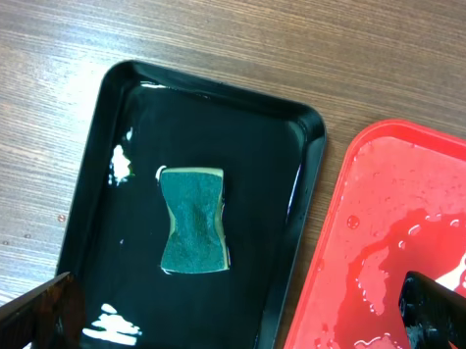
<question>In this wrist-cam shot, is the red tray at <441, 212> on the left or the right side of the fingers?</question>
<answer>Right!</answer>
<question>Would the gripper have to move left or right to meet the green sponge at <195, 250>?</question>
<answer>My answer: left.</answer>
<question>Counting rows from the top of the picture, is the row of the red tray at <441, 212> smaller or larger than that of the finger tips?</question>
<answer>The row number is smaller for the red tray at <441, 212>.</answer>
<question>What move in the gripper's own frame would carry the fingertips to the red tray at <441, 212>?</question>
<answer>Go 19.3 centimeters right, 9.3 centimeters down and 19.0 centimeters forward.</answer>
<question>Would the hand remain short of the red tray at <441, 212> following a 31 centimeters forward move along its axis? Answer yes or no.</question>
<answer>no</answer>
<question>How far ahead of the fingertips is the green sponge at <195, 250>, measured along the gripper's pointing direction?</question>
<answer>About 14.4 centimeters, forward only.</answer>
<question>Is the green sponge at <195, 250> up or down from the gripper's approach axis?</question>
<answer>It's down in the gripper's frame.</answer>
